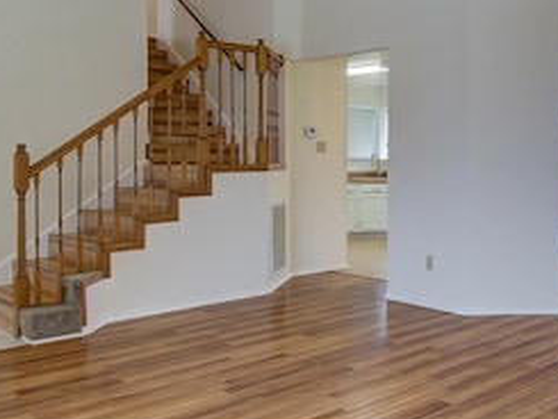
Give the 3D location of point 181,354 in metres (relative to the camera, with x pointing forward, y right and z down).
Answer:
(4.63, -0.56, 0.88)

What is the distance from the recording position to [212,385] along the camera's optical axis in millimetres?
3996

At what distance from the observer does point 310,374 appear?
4.06 m

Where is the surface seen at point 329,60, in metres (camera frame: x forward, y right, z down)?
(6.70, 0.50, -1.46)

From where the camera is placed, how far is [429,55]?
17.6 feet

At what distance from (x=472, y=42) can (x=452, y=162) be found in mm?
956

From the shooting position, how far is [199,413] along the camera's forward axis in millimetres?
3621

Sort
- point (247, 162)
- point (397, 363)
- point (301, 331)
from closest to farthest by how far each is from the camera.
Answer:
1. point (397, 363)
2. point (301, 331)
3. point (247, 162)

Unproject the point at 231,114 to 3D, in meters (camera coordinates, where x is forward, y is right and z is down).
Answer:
(7.16, -0.43, -0.96)

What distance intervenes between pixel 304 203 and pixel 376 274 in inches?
40.3

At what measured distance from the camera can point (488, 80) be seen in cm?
502

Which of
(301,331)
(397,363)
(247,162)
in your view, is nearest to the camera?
(397,363)

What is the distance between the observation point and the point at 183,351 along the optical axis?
4672 millimetres

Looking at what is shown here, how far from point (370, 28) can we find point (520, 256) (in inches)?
93.5

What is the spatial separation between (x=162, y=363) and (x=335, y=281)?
8.44ft

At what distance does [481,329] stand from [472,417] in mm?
1623

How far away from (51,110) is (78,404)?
126 inches

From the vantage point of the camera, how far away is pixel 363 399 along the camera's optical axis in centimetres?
361

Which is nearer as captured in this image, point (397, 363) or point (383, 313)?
point (397, 363)

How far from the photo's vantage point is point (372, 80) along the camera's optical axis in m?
11.4

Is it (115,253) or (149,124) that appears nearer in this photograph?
(115,253)

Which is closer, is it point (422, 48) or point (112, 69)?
point (422, 48)

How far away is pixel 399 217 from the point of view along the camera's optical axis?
226 inches
